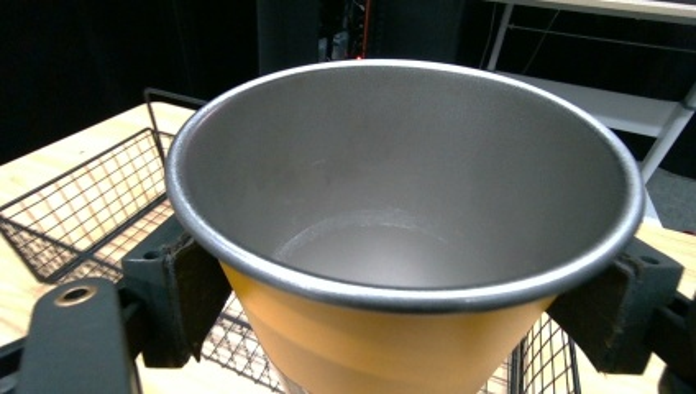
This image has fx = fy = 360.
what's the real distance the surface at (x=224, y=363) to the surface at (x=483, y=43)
Around 178.3 cm.

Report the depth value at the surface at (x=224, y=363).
24.5 cm from the camera.

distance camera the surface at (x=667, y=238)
It's 36.3 cm away.

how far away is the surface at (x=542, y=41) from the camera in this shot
Roughly 158.9 cm.

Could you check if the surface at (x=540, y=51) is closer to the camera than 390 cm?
yes

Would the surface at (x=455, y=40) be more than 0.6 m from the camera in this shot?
yes

